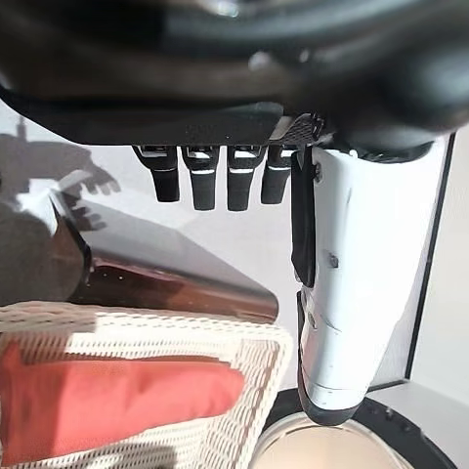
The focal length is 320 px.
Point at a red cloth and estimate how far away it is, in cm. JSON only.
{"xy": [63, 407], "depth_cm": 25.9}
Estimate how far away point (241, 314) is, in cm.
42.6
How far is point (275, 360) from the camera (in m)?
0.387
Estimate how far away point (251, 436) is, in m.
0.398
